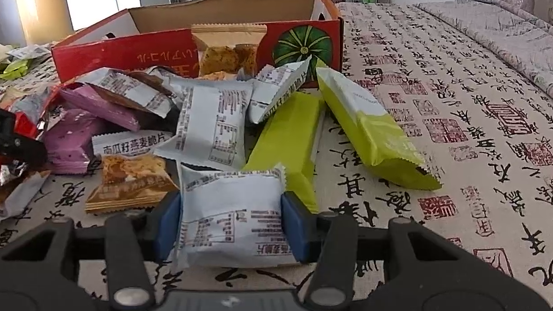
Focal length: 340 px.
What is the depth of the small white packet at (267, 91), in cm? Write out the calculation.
Real span ≈ 5.1 cm
Edges: (248, 109), (298, 62)
Apparent span = √((298 − 248)² + (109 − 62)²) = 69 px
Distance from the camera = focal length × real span ÷ apparent span = 340 × 5.1 ÷ 69 = 25.1 cm
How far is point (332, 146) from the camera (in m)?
0.238
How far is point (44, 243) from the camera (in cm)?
7.4
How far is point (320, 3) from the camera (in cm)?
43.7
